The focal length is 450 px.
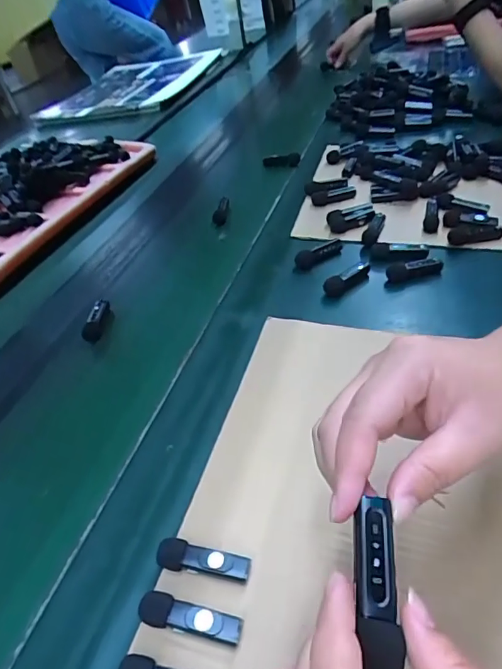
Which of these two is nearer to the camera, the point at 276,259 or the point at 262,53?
the point at 276,259

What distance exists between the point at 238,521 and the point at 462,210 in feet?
1.548

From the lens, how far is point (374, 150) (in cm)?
69.1

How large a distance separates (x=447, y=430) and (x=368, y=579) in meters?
0.071

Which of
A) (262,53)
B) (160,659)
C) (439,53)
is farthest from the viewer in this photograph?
(262,53)

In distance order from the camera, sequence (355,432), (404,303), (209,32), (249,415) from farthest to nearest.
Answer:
(209,32)
(404,303)
(249,415)
(355,432)

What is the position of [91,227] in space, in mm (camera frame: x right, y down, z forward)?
(-305, -204, 870)

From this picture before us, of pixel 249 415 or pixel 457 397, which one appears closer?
pixel 457 397

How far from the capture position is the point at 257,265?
553 mm

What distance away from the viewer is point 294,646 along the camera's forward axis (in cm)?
27.4

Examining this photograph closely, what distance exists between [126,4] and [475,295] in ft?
7.321

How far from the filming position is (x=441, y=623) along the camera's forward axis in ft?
0.956

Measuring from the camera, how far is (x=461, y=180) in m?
0.633

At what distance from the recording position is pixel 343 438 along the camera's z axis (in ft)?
0.655

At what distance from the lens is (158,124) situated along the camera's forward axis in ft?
4.049

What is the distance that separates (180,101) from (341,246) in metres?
0.908

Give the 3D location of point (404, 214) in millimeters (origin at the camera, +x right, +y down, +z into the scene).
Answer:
(207, -162, 615)

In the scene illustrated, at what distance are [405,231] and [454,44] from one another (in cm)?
80.2

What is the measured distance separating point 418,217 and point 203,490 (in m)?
0.459

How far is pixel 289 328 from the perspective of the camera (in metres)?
0.469

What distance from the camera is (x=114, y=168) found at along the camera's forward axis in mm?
842

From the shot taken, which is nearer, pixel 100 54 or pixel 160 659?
pixel 160 659

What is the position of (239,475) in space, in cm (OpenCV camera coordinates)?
(-1.0, 11.5, 37.3)
